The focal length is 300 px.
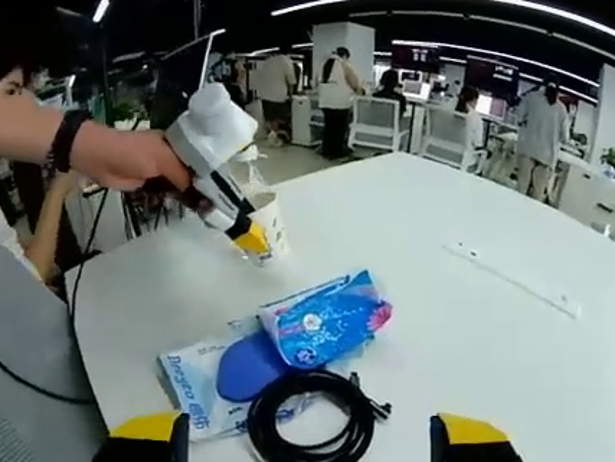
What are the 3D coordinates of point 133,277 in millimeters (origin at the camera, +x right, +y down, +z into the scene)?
(-289, 69, 443)

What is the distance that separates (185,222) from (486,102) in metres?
3.350

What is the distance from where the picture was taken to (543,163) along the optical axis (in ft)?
6.728

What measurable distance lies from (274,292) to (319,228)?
20.1 centimetres

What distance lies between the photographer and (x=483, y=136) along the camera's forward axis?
245.6cm

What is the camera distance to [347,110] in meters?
3.083

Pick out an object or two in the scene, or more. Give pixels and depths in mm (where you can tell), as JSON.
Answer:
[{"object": "cable", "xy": [311, 422]}, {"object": "cup", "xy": [270, 229], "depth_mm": 371}, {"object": "grey chair", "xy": [6, 386]}]

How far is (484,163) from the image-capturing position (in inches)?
107.53

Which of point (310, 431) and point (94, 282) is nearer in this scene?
point (310, 431)

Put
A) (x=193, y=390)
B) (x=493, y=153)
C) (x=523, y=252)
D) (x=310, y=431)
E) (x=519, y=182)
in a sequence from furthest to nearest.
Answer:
1. (x=493, y=153)
2. (x=519, y=182)
3. (x=523, y=252)
4. (x=193, y=390)
5. (x=310, y=431)

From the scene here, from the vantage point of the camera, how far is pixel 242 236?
33.6cm

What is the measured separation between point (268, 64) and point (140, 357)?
431.7cm

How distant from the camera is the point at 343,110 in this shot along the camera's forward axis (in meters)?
3.088

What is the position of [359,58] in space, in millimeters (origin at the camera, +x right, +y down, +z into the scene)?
(827, -2813, 4296)

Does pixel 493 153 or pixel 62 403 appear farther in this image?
pixel 493 153

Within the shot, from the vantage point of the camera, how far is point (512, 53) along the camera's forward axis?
352.9 centimetres

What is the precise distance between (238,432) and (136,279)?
0.321 m

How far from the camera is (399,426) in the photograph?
0.767 ft
